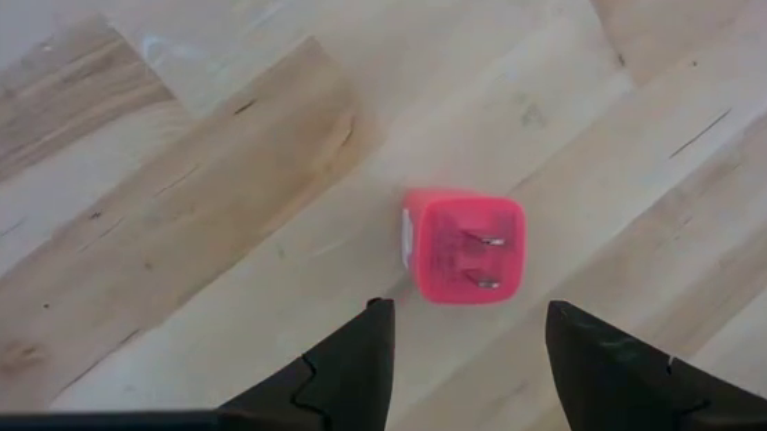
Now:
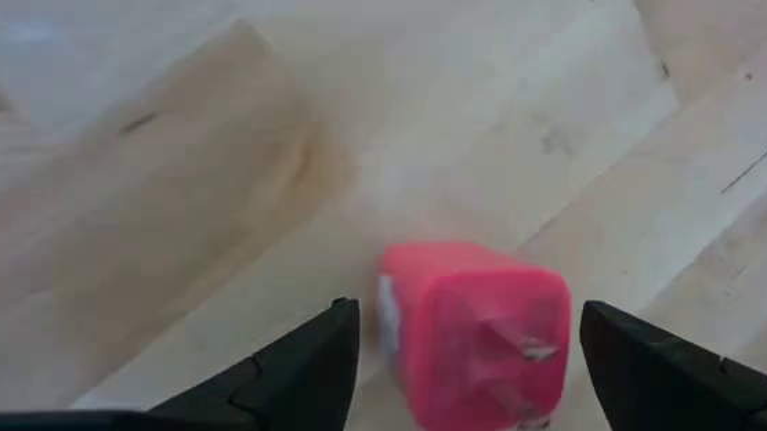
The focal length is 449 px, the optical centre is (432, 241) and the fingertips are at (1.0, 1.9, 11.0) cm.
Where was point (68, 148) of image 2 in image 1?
[204, 123]
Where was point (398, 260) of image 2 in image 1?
[413, 197]
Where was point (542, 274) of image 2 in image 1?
[503, 202]
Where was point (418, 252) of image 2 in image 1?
[426, 191]
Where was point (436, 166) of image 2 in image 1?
[441, 133]
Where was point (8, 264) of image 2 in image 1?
[167, 198]
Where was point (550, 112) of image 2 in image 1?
[527, 94]
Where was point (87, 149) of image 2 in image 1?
[215, 124]
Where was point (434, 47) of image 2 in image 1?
[440, 47]
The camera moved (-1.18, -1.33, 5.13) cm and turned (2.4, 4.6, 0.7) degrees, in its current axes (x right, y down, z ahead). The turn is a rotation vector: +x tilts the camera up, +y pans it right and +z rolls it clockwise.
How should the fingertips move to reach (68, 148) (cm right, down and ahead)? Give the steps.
Match in image 1: (204, 123)
Lens distortion: small
With the camera's turn undone = (204, 123) rotated by (-2.4, -4.6, -0.7) degrees = (158, 141)
Shift in x = 158 − 68 = 90 px
Pixels from centre = 158 − 432 = -274 px
Depth = (focal length × move right − pixels from centre × move ahead) ÷ shift = (449 × (-1.18) − (-274) × 5.13) ÷ 90 = (-529.82 − (-1405.62)) ÷ 90 = 875.8 ÷ 90 = 9.7 cm
Right of the camera ≈ -8.0 cm
Down from the camera ≈ -2.1 cm
Offset = (right, down, depth) − fingertips = (-8.0, -2.1, 9.7) − (1.0, 1.9, 11.0) = (-9.0, -4.0, -1.3) cm
If I closed now, would that point be between the fingertips? no
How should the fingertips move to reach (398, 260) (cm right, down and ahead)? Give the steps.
Match in image 1: (413, 197)
Lens distortion: small
With the camera's turn undone = (413, 197) rotated by (-2.4, -4.6, -0.7) degrees = (376, 216)
Shift in y = 216 − 260 = -44 px
Pixels from centre = 216 − 241 = -25 px
Depth = (focal length × move down − pixels from centre × move ahead) ÷ shift = (449 × (-1.33) − (-25) × 5.13) ÷ (-44) = (-597.17 − (-128.25)) ÷ (-44) = -468.92 ÷ (-44) = 10.7 cm
Right of the camera = (x − centre x) × depth ÷ focal length = (398 − 432) × 10.7 ÷ 449 = -0.8 cm
Down from the camera = (y − centre y) × depth ÷ focal length = (260 − 241) × 10.7 ÷ 449 = 0.5 cm
Offset = (right, down, depth) − fingertips = (-0.8, 0.5, 10.7) − (1.0, 1.9, 11.0) = (-1.8, -1.4, -0.3) cm
If I closed now, would that point be between the fingertips? maybe
